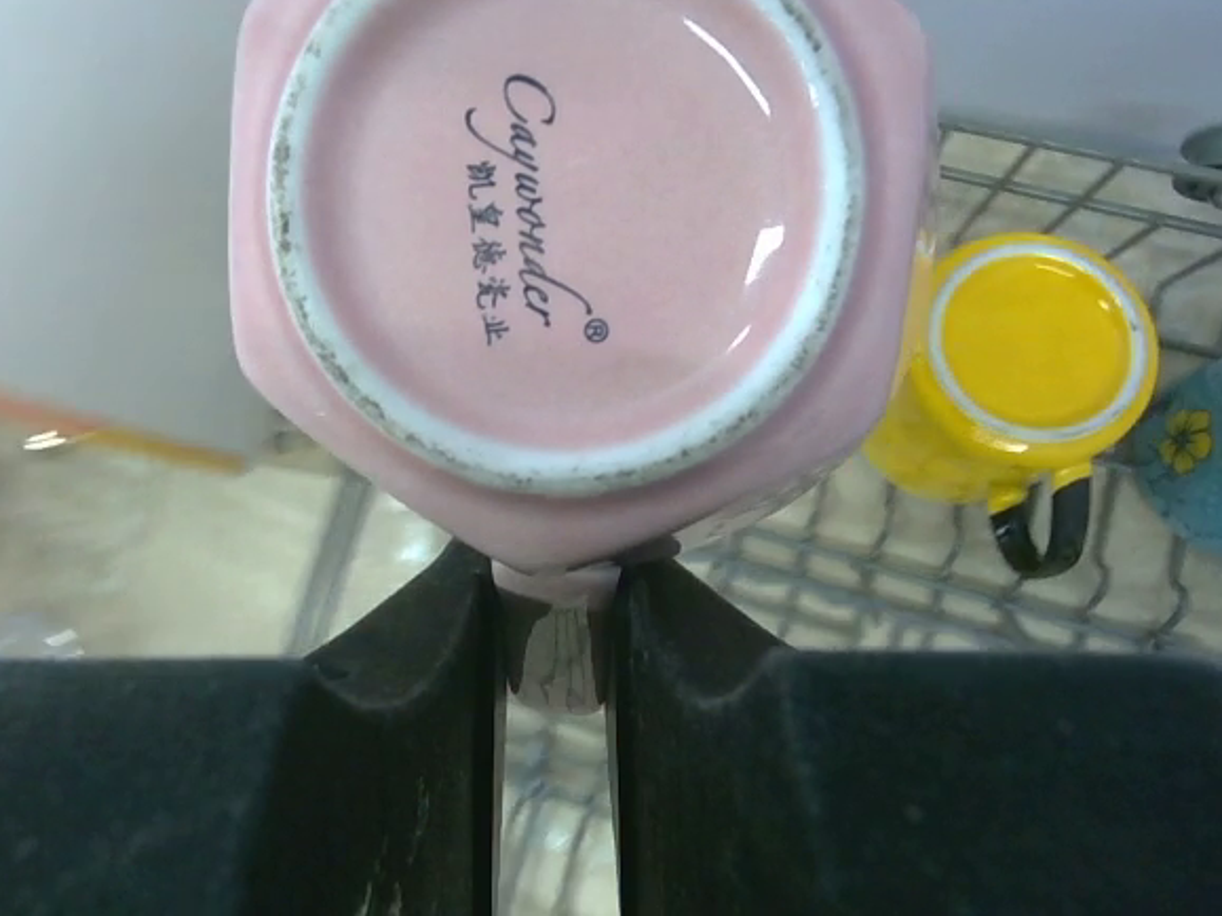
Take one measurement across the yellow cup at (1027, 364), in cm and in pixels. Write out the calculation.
Physical span ≈ 10.2 cm
Endpoints: (968, 501), (1081, 244)
Span in pixels = √((1081 − 968)² + (501 − 244)²) = 281 px
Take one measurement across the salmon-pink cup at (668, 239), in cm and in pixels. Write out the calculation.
Physical span ≈ 5.7 cm
Endpoints: (233, 239), (919, 239)
Span in pixels = 919 − 233 = 686 px
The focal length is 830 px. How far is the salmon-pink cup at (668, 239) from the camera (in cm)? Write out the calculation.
Distance = focal length × physical span / span in pixels = 830 × 5.7 / 686 = 6.9 cm
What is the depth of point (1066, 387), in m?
0.27
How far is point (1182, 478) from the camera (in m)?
0.31
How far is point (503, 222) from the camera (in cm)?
6.7
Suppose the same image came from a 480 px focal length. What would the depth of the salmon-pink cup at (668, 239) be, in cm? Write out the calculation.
Distance = focal length × physical span / span in pixels = 480 × 5.7 / 686 = 4.0 cm
